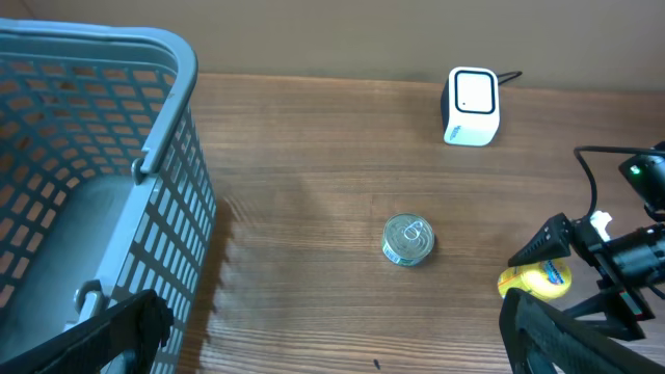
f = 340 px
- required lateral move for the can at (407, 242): right
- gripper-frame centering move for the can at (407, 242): right by 11 cm, down by 22 cm
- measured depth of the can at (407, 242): 50 cm
